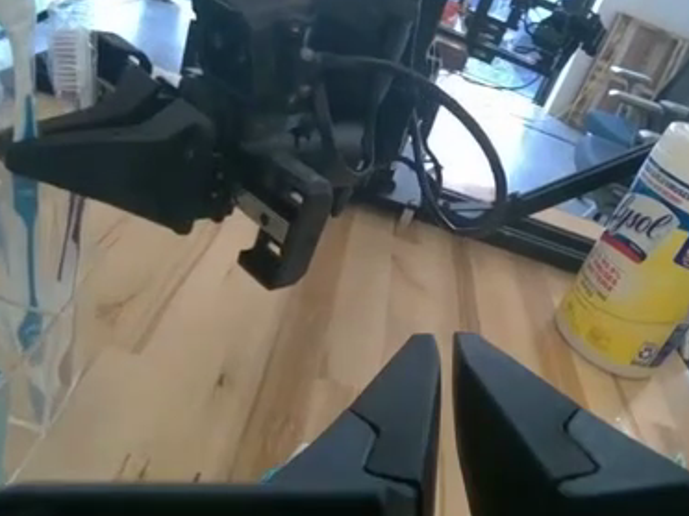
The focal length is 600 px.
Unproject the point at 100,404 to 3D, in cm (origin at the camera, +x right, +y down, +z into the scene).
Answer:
(-13.5, 8.1, 34.7)

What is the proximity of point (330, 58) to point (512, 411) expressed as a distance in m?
0.28

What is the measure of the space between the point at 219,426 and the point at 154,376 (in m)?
0.05

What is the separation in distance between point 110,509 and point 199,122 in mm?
255

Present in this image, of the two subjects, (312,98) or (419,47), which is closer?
(312,98)

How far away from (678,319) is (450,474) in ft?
0.86

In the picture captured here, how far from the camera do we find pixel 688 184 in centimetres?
44.6

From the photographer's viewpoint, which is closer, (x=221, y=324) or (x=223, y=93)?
(x=223, y=93)

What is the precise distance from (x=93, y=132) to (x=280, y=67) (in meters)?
0.09

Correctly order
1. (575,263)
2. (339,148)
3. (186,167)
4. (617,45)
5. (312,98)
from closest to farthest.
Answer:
(186,167) < (312,98) < (339,148) < (575,263) < (617,45)

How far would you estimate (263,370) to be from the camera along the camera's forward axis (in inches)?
16.01

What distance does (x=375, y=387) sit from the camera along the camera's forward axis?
8.2cm

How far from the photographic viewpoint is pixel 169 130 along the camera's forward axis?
273mm

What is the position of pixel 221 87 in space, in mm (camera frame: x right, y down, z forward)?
(-61, -85, 302)

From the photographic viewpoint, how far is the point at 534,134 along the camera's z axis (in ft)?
13.35

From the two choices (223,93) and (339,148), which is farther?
(339,148)

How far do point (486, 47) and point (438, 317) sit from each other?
176.8cm

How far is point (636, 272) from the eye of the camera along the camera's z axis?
1.595ft

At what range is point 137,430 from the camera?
1.117 ft

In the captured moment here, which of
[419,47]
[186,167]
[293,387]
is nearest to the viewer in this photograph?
[186,167]

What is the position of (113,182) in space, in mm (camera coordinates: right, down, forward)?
(-100, -33, 271)

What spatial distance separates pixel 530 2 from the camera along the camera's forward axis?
2.09 meters

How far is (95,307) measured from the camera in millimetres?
409
